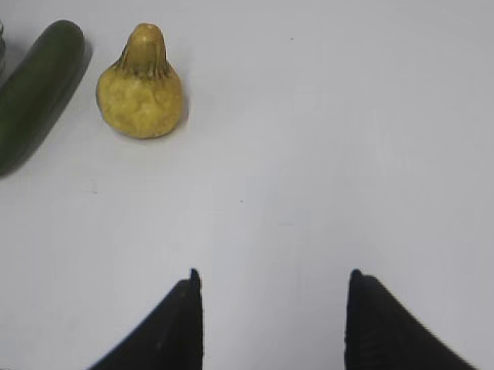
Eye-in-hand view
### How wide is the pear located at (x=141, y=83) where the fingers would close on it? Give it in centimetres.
Approx. 6.4 cm.

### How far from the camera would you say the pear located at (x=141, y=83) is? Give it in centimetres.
Approx. 38.4 cm.

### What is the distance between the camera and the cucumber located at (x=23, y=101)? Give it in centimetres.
Approx. 39.6 cm.

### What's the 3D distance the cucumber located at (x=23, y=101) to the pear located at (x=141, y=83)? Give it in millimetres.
Approx. 97 mm.

